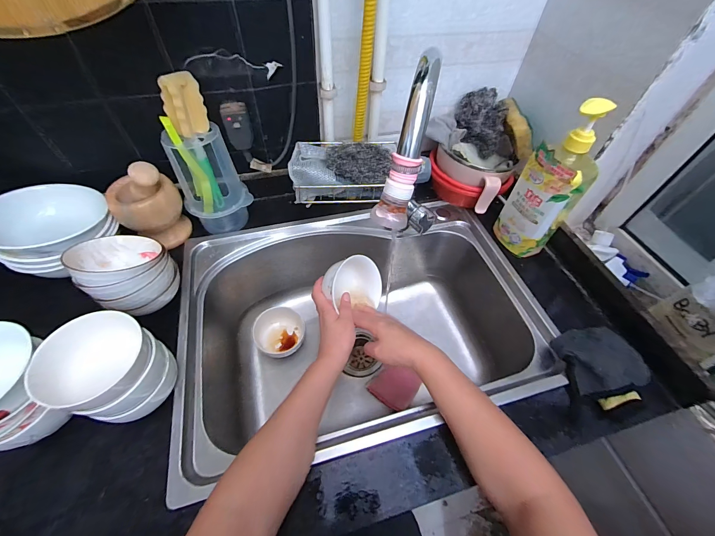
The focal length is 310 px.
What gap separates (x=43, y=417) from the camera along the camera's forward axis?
0.343m

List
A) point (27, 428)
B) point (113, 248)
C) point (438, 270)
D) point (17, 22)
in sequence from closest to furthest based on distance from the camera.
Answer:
point (17, 22) < point (27, 428) < point (113, 248) < point (438, 270)

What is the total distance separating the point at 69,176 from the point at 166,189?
0.574 feet

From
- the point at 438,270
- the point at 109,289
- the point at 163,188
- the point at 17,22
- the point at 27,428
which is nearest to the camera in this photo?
the point at 17,22

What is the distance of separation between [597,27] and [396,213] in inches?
18.44

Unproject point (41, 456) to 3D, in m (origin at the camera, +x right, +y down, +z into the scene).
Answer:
(-0.394, 0.235, 0.382)

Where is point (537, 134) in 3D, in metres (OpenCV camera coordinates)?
(0.350, -0.259, 0.595)

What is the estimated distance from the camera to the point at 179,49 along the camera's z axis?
1.462 ft

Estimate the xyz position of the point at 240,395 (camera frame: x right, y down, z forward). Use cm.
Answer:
(-21.6, 23.5, 56.3)

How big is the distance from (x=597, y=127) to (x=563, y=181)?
11.5cm

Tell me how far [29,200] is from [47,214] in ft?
0.093

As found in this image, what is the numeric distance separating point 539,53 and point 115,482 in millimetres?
912

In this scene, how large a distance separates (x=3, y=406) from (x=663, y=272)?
0.930 meters

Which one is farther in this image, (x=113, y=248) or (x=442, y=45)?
(x=442, y=45)

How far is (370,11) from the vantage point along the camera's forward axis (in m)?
0.417

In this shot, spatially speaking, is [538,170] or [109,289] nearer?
[109,289]

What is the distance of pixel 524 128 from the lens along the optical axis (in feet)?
1.827

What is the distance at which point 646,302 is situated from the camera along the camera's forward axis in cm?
54.9

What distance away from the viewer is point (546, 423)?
414 mm

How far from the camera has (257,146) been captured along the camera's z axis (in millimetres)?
590

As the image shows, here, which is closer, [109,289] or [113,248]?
[109,289]

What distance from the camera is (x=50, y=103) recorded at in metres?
0.487

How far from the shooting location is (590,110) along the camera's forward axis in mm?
397
